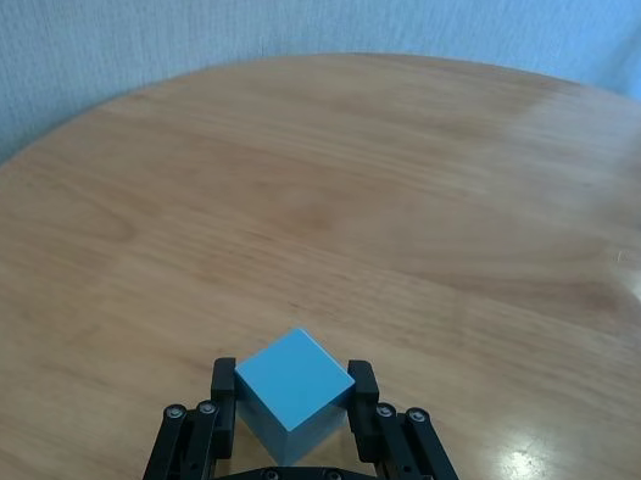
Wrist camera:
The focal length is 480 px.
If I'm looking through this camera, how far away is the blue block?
16.0 cm

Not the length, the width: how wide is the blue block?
4.0 cm

